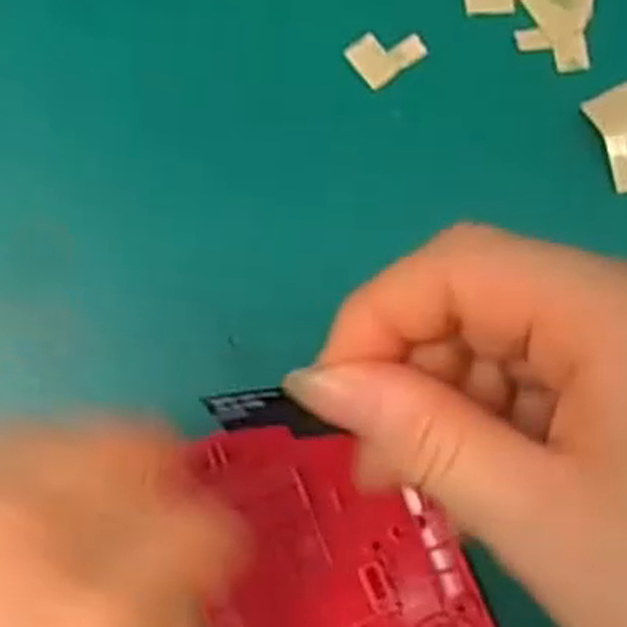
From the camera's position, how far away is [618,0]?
276 mm

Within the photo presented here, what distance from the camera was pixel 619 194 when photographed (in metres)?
0.269

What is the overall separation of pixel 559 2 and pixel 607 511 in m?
0.156

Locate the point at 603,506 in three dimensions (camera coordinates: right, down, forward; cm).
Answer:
(5.0, 3.3, 17.2)

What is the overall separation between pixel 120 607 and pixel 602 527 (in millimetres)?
83

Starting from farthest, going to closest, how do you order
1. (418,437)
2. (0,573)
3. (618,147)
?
(618,147), (418,437), (0,573)

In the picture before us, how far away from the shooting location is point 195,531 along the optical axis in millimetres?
161

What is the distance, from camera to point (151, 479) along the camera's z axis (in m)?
0.161

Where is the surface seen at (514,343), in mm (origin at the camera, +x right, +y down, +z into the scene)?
(35, 5, 178)

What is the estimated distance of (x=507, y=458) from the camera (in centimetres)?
17.9

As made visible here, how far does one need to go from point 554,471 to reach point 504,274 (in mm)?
35

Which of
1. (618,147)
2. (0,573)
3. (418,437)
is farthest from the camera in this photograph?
(618,147)

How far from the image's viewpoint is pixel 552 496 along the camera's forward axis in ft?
0.574

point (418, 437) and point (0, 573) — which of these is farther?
point (418, 437)

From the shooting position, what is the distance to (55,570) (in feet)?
0.468

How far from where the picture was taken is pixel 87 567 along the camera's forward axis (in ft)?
0.474

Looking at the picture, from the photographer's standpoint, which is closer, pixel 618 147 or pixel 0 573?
pixel 0 573

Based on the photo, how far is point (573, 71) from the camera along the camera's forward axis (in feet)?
0.898

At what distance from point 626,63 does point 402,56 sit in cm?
5.9

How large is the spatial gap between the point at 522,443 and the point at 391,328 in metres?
0.032

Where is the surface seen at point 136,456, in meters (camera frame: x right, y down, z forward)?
(-0.029, 0.023, 0.163)

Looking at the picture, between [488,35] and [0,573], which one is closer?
[0,573]
